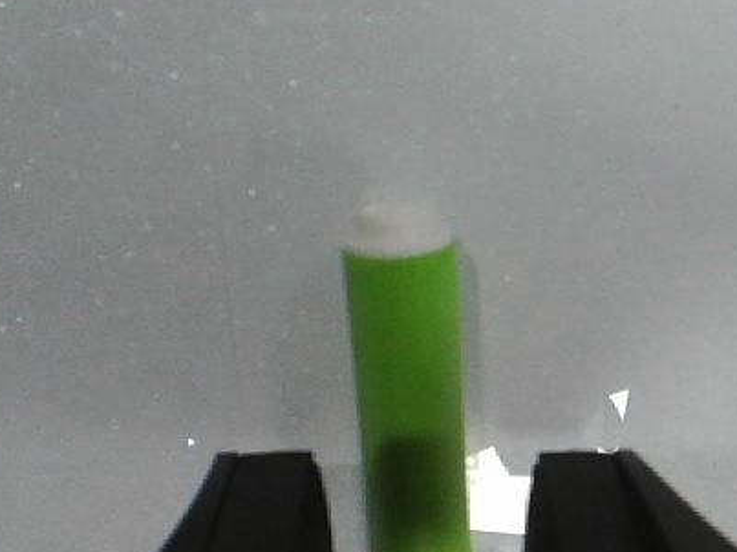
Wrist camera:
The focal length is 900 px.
Question: I need to know which is nearer the camera, the green marker near [417, 468] or the spot at pixel [275, 516]. Answer in a sentence.
Answer: The closer one is the spot at pixel [275, 516].

Question: What is the depth value of the spot at pixel [672, 329]? (in mm) Answer in a sentence.
Answer: The camera is 135 mm from the spot at pixel [672, 329].

Question: What's the spatial distance between the spot at pixel [275, 516] and the green marker near [417, 468]? (in mm) Tell me briefly.
Answer: Somewhere around 35 mm.

Question: How far is the spot at pixel [211, 141] from where the picture was taken? (in mm) Answer in a sentence.
Answer: The depth is 130 mm.

Question: i need the depth for the spot at pixel [611, 498]
(in mm) Tell me briefly.
Answer: Depth: 102 mm.

Question: how far away is the spot at pixel [130, 446] from the camera in this shot
(in mm) Answer in a sentence.
Answer: That's 140 mm.

Question: how far the spot at pixel [130, 446] from the spot at pixel [213, 360]
(in mm) Tell me briefly.
Answer: About 19 mm apart.

Question: Estimate how far the spot at pixel [611, 498] lies from the spot at pixel [211, 141] in the physical scene. (in mm) Answer in a sentence.
Answer: It's about 73 mm.

